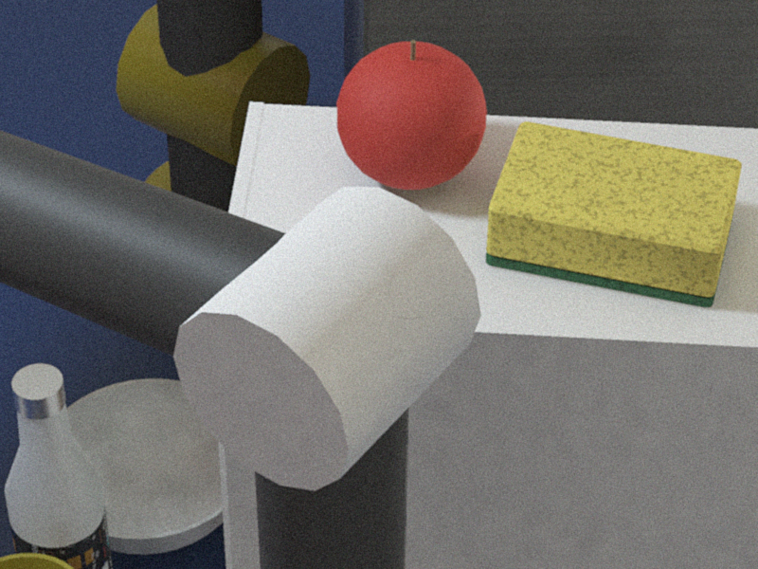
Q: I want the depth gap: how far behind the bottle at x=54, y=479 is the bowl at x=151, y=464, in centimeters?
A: 22.7
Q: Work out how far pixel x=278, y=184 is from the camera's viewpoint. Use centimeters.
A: 96.5
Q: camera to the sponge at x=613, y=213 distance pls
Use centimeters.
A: 89.4
